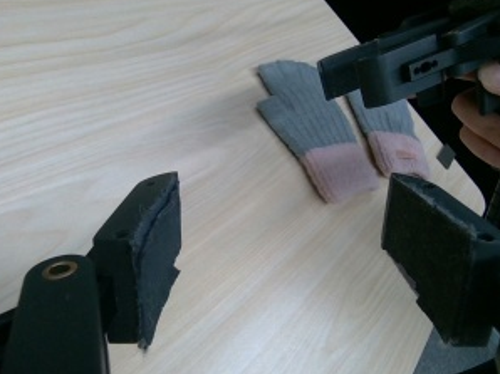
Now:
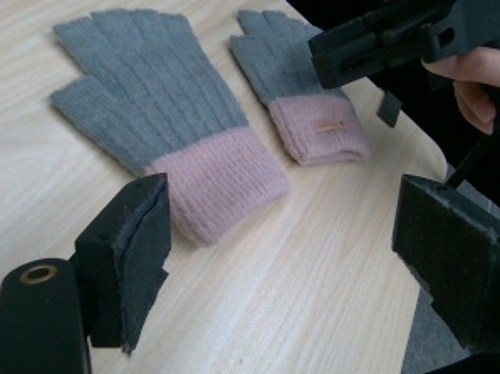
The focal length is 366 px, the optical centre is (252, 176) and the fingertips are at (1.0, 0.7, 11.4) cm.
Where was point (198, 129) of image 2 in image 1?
[331, 138]
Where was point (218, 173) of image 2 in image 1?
[342, 165]
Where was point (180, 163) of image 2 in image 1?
[322, 154]
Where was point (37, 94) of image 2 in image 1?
[249, 101]
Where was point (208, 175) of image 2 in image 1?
[337, 164]
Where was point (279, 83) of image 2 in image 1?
[376, 121]
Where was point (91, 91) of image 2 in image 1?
[276, 104]
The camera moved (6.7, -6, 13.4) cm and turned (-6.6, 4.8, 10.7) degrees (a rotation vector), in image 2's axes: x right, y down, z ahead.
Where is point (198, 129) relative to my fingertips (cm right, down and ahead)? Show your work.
Same point in image 1: (331, 138)
Lens distortion: small
With the camera's turn undone = (331, 138) rotated by (6.6, -4.8, -10.7) degrees = (288, 84)
Parallax in x = 288 − 198 = 90 px
Pixels from centre = 288 − 252 = 36 px
Depth = (focal length × move right − pixels from centre × move ahead) / parallax = (366 × 6.7 − 36 × 13.4) / 90 = (2452.2 − 482.4) / 90 = 1969.8 / 90 = 21.9 cm
Right of the camera = (x − centre x) × depth / focal length = (198 − 252) × 21.9 / 366 = -3.2 cm
Down from the camera = (y − centre y) × depth / focal length = (129 − 176) × 21.9 / 366 = -2.8 cm
Offset = (right, down, depth) − fingertips = (-3.2, -2.8, 21.9) − (1.0, 0.7, 11.4) = (-4.2, -3.5, 10.5) cm
Between the fingers? no
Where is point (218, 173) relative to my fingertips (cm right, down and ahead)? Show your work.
Same point in image 1: (342, 165)
Lens distortion: small
With the camera's turn undone = (342, 165) rotated by (6.6, -4.8, -10.7) degrees = (304, 110)
Parallax in x = 304 − 218 = 86 px
Pixels from centre = 304 − 252 = 52 px
Depth = (focal length × move right − pixels from centre × move ahead) / parallax = (366 × 6.7 − 52 × 13.4) / 86 = (2452.2 − 696.8) / 86 = 1755.4 / 86 = 20.4 cm
Right of the camera = (x − centre x) × depth / focal length = (218 − 252) × 20.4 / 366 = -1.9 cm
Down from the camera = (y − centre y) × depth / focal length = (173 − 176) × 20.4 / 366 = -0.2 cm
Offset = (right, down, depth) − fingertips = (-1.9, -0.2, 20.4) − (1.0, 0.7, 11.4) = (-2.9, -0.9, 9.0) cm
Between the fingers? no
